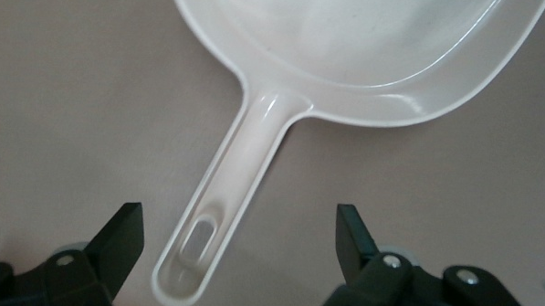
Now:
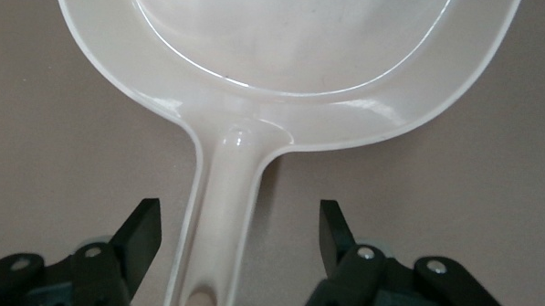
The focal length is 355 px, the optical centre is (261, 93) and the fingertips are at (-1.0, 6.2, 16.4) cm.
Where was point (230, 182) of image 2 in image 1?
[256, 129]
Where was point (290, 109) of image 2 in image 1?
[316, 86]
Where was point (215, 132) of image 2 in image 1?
[259, 89]
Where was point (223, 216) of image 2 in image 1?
[247, 153]
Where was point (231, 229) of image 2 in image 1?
[251, 165]
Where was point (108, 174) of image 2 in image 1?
[144, 102]
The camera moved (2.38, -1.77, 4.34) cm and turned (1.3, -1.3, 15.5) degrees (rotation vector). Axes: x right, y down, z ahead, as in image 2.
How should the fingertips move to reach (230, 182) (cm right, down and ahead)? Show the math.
In image 1: (256, 129)
Lens distortion: small
With the camera's turn undone = (256, 129) rotated by (-1.3, 1.3, -15.5) degrees = (275, 136)
Disparity in y = 136 - 182 = -46 px
Pixels from centre = 136 - 93 = 43 px
Depth = (focal length · move down - pixels from centre · move ahead) / disparity = (355 · (-1.77) - 43 · 4.34) / (-46) = (-628.35 - 186.62) / (-46) = -814.97 / (-46) = 17.7 cm
Right of the camera = (x - centre x) · depth / focal length = (230 - 261) · 17.7 / 355 = -1.5 cm
Down from the camera = (y - centre y) · depth / focal length = (182 - 93) · 17.7 / 355 = 4.4 cm
From the fingertips = (right, down, depth) - fingertips = (-1.5, 4.4, 17.7) - (-1.0, 6.2, 16.4) = (-0.5, -1.8, 1.3) cm
If I closed now, would that point be between the fingertips? maybe
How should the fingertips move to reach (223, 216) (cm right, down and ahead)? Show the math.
In image 1: (247, 153)
Lens distortion: small
With the camera's turn undone = (247, 153) rotated by (-1.3, 1.3, -15.5) degrees = (273, 162)
Disparity in y = 162 - 216 = -54 px
Pixels from centre = 162 - 93 = 69 px
Depth = (focal length · move down - pixels from centre · move ahead) / disparity = (355 · (-1.77) - 69 · 4.34) / (-54) = (-628.35 - 299.46) / (-54) = -927.81 / (-54) = 17.2 cm
Right of the camera = (x - centre x) · depth / focal length = (223 - 261) · 17.2 / 355 = -1.8 cm
Down from the camera = (y - centre y) · depth / focal length = (216 - 93) · 17.2 / 355 = 6.0 cm
From the fingertips = (right, down, depth) - fingertips = (-1.8, 6.0, 17.2) - (-1.0, 6.2, 16.4) = (-0.8, -0.2, 0.8) cm
If I closed now, would that point be between the fingertips? maybe
